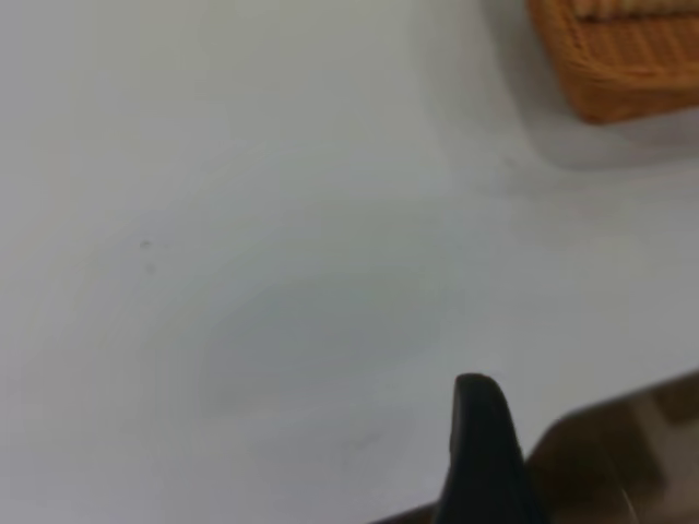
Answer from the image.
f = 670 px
The spot at pixel column 611, row 153 appears at a camera distance of 49 centimetres.
A string stretched from the spot at pixel column 226, row 411 to the spot at pixel column 118, row 197 would measure 19 centimetres.
The estimated depth of the spot at pixel column 585, row 216 from the camera is 47 centimetres.
The spot at pixel column 399, row 316 is at a depth of 45 centimetres.
The depth of the spot at pixel column 118, row 197 is 50 centimetres.
The vector from the spot at pixel column 585, row 216 to the spot at pixel column 252, row 439 has a length of 27 centimetres.
From the lens, the spot at pixel column 252, row 439 is about 42 centimetres away.
